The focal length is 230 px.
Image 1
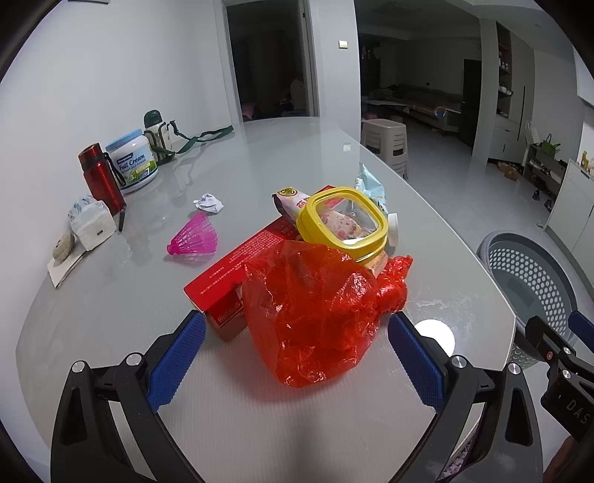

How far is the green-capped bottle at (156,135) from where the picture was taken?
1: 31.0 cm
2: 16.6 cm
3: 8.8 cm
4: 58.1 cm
4

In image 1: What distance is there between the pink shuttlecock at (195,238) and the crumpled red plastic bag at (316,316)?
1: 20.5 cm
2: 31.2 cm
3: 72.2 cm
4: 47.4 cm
1

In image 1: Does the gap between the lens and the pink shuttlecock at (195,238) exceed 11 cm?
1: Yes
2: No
1

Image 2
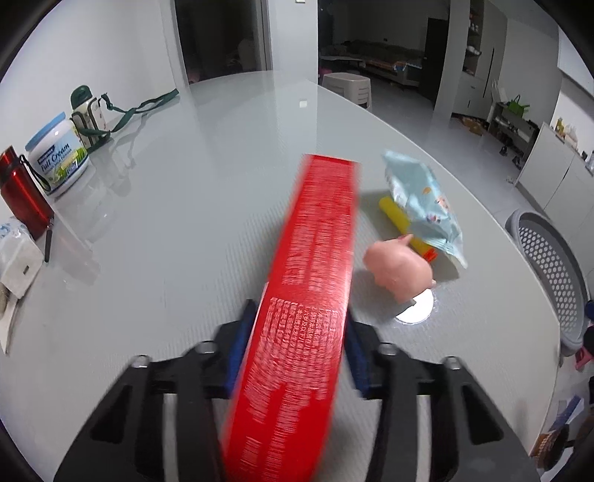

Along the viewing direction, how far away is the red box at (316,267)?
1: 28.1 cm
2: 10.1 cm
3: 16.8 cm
2

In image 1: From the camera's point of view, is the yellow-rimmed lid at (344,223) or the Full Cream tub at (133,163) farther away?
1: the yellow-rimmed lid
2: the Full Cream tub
2

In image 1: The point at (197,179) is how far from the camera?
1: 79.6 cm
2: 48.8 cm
2

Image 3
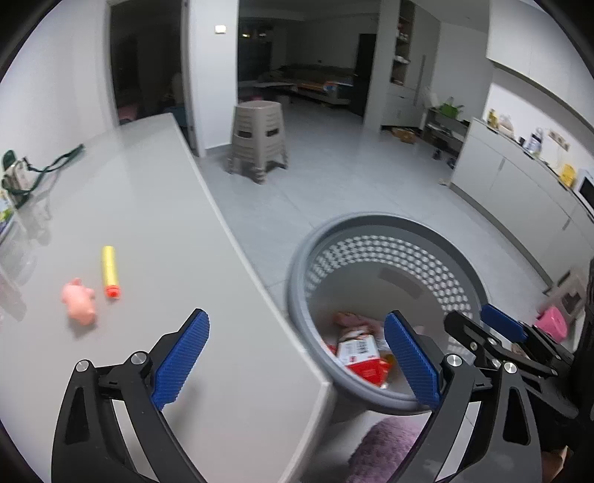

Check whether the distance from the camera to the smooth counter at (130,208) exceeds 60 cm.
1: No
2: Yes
1

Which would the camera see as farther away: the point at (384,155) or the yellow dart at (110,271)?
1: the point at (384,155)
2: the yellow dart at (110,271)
1

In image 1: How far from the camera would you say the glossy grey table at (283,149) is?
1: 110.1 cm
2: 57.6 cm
2

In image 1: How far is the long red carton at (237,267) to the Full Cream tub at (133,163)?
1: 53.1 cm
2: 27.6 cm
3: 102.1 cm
1

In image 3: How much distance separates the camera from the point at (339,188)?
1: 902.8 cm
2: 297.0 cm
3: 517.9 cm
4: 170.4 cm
4

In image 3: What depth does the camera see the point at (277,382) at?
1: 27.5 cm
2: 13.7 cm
2

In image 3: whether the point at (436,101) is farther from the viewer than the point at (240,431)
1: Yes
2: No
1

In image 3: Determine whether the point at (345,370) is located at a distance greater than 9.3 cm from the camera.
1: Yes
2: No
1

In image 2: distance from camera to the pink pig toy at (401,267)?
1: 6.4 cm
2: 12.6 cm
2

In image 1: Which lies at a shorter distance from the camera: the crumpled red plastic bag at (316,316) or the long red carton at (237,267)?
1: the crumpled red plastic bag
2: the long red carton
1

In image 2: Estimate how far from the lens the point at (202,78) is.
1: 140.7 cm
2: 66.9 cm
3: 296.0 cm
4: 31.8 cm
3

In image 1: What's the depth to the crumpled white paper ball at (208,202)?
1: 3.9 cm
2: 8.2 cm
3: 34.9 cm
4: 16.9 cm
3

